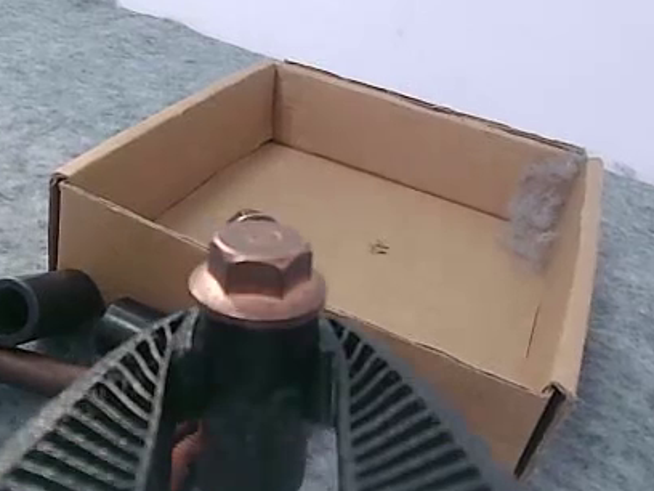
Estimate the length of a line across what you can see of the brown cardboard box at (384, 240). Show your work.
True size ~ 15.6 cm
Edges: (127, 131), (586, 327)
Size in the image = sqrt((586 - 127)**2 + (327 - 131)**2) = 499 px
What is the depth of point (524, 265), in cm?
29.4
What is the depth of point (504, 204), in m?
0.317
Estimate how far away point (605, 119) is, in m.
0.401
